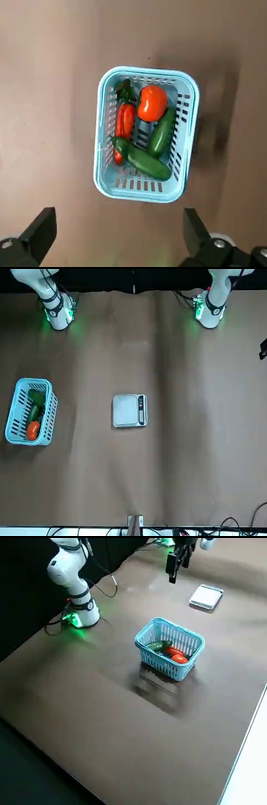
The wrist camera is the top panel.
<question>How far is the basket @ <103, 172> from the end effector fingertips?</question>
<answer>34.7 cm</answer>
<question>wrist cam: the tomato @ <152, 103> above or below the jaws' center line, how far</question>
<answer>8.6 cm up</answer>
<question>Which way, and how far, should the hand shift sideways to be centered on the tomato @ <152, 103>?</question>
<answer>5.1 cm right</answer>
<question>How far must I push the gripper forward so the fingertips line up with the tomato @ <152, 103>?</question>
<answer>35.1 cm</answer>
<question>To point my fingers straight at the red pepper @ <124, 123>, up or down in my image?</question>
<answer>Up</answer>
